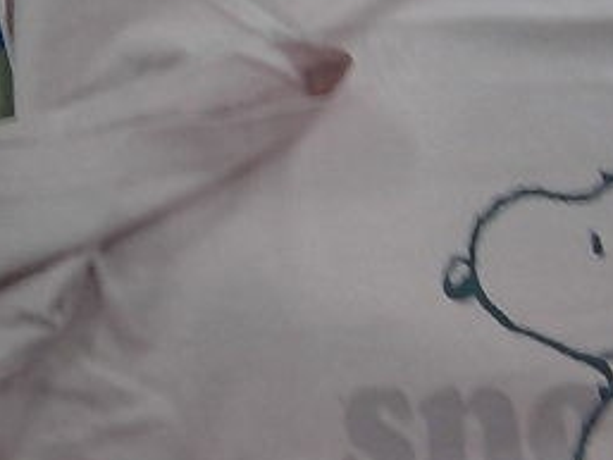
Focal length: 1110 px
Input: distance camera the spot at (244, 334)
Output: 39.6 cm
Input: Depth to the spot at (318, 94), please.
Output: 41.2 cm
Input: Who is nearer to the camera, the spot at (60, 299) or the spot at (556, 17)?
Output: the spot at (60, 299)
